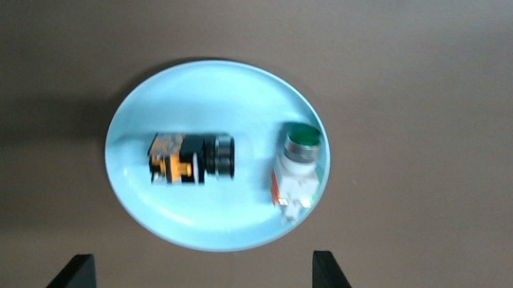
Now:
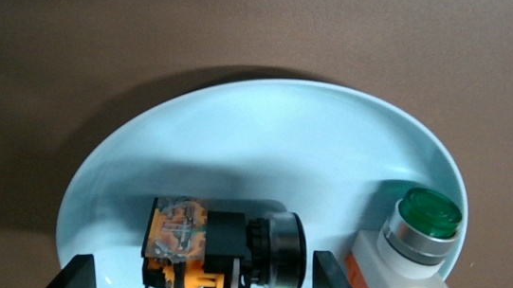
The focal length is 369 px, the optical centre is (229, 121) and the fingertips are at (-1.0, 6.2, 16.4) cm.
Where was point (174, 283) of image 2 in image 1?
[166, 172]
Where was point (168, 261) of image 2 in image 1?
[161, 157]
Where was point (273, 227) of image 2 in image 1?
[217, 143]
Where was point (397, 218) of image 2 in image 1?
[288, 140]
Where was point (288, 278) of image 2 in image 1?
[224, 168]
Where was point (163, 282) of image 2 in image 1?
[160, 172]
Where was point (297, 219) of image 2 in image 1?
[232, 138]
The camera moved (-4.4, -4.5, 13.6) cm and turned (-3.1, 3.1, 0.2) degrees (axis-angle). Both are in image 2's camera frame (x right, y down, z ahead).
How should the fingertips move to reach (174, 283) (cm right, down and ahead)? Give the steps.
Match in image 1: (166, 172)
Lens distortion: small
Without the rotation = (166, 172) rotated by (3.1, -3.1, -0.2) degrees = (146, 152)
Parallax in y = 152 - 283 = -131 px
Pixels from centre = 152 - 121 = 31 px
Depth = (focal length · move down - pixels from centre · move ahead) / parallax = (369 · (-4.5) - 31 · 13.6) / (-131) = (-1660.5 - 421.6) / (-131) = -2082.1 / (-131) = 15.9 cm
Right of the camera = (x - centre x) · depth / focal length = (174 - 229) · 15.9 / 369 = -2.4 cm
Down from the camera = (y - centre y) · depth / focal length = (283 - 121) · 15.9 / 369 = 7.0 cm
Offset = (right, down, depth) - fingertips = (-2.4, 7.0, 15.9) - (-1.0, 6.2, 16.4) = (-1.4, 0.8, -0.5) cm
Would the fingertips close on that exact spot? yes
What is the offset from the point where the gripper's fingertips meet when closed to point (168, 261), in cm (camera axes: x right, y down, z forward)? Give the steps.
Match in image 1: (161, 157)
Lens distortion: small
Without the rotation = (161, 157) rotated by (3.1, -3.1, -0.2) degrees = (141, 137)
Parallax in y = 137 - 261 = -124 px
Pixels from centre = 137 - 121 = 16 px
Depth = (focal length · move down - pixels from centre · move ahead) / parallax = (369 · (-4.5) - 16 · 13.6) / (-124) = (-1660.5 - 217.6) / (-124) = -1878.1 / (-124) = 15.1 cm
Right of the camera = (x - centre x) · depth / focal length = (168 - 229) · 15.1 / 369 = -2.5 cm
Down from the camera = (y - centre y) · depth / focal length = (261 - 121) · 15.1 / 369 = 5.7 cm
Offset = (right, down, depth) - fingertips = (-2.5, 5.7, 15.1) - (-1.0, 6.2, 16.4) = (-1.5, -0.5, -1.3) cm
Would the fingertips close on that exact spot? yes
